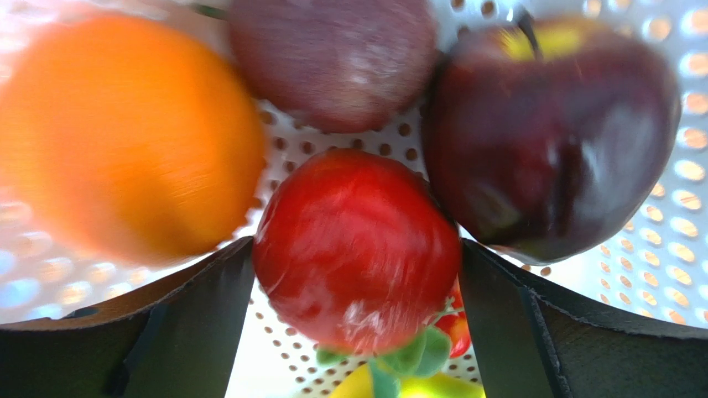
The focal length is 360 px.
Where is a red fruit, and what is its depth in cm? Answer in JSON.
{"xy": [353, 208], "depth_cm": 11.3}
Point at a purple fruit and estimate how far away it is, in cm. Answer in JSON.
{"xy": [333, 58], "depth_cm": 9.4}
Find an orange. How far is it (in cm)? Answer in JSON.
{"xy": [124, 133], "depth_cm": 9.4}
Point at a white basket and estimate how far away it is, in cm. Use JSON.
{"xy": [639, 274], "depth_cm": 15.0}
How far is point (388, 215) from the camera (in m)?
0.11
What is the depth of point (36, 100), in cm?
9.2
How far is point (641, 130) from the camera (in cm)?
8.4
